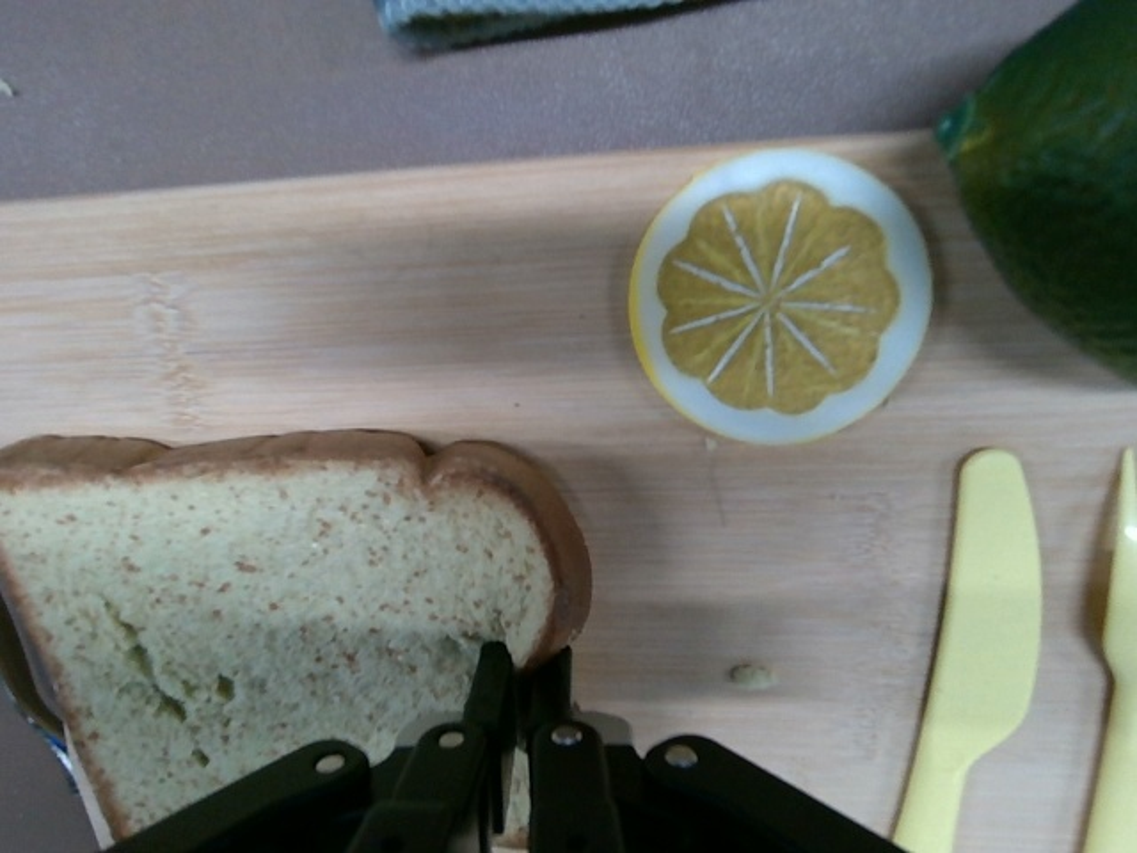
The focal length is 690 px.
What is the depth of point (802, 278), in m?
0.133
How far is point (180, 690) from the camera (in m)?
0.164
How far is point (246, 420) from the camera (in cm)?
16.1
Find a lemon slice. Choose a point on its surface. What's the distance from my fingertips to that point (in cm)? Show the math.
Where the fingertips would meet: at (526, 679), depth ≈ 16.4 cm
Lemon slice: at (779, 301), depth ≈ 13.5 cm
Forward = object depth - fingertip depth = 13.5 - 16.4 = -2.9 cm
Right of the fingertips ≈ 5.1 cm
Down from the fingertips ≈ -8.5 cm
Distance = √(forward² + right² + down²) = √((-2.9)² + 5.1² + (-8.5)²) = 10.3 cm
